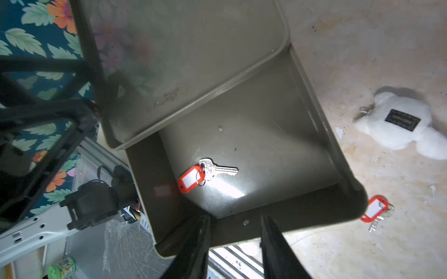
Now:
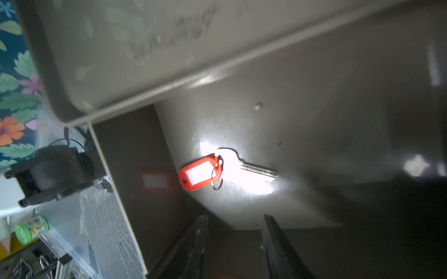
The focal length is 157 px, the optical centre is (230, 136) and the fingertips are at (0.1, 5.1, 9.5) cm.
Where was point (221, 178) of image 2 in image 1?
[204, 179]
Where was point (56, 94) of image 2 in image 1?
[109, 135]
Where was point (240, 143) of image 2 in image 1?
[213, 153]
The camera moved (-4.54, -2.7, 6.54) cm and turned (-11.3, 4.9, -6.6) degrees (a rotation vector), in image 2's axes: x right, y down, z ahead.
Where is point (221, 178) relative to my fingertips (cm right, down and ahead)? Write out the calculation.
In image 1: (204, 179)
Lens distortion: small
Without the rotation = (204, 179) rotated by (11.3, -4.9, 6.6) degrees = (188, 144)
Parallax in y = 144 - 178 = -34 px
Pixels from centre = 144 - 136 = 8 px
Depth = (focal length * move down - pixels from centre * move ahead) / parallax = (157 * (-2.7) - 8 * 6.54) / (-34) = (-423.9 - 52.32) / (-34) = -476.22 / (-34) = 14.0 cm
Right of the camera: about -0.8 cm
Down from the camera: about 3.5 cm
Offset = (right, down, depth) - fingertips = (-0.8, 3.5, 14.0) - (0.1, 5.1, 9.5) = (-0.9, -1.6, 4.5) cm
Is that point where the fingertips would close? no
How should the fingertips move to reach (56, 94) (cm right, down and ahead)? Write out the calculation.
In image 1: (109, 135)
Lens distortion: small
Without the rotation = (109, 135) rotated by (11.3, -4.9, 6.6) degrees = (85, 86)
Parallax in x = 85 - 56 = 29 px
Pixels from centre = 85 - 230 = -145 px
Depth = (focal length * move right - pixels from centre * move ahead) / parallax = (157 * (-4.54) - (-145) * 6.54) / 29 = (-712.78 - (-948.3)) / 29 = 235.52 / 29 = 8.1 cm
Right of the camera: about -9.0 cm
Down from the camera: about -2.0 cm
Offset = (right, down, depth) - fingertips = (-9.0, -2.0, 8.1) - (0.1, 5.1, 9.5) = (-9.1, -7.1, -1.4) cm
Is that point where the fingertips would close? no
